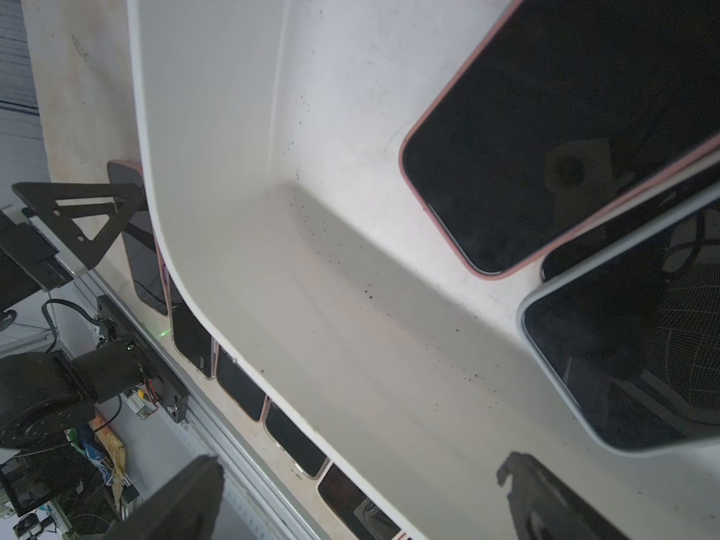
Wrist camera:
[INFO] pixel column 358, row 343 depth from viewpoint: 173 mm.
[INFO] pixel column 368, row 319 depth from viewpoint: 185 mm.
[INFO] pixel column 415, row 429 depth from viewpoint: 148 mm.
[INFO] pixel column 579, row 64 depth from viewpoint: 99 mm.
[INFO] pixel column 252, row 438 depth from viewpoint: 337 mm.
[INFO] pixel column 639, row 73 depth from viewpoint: 92 mm.
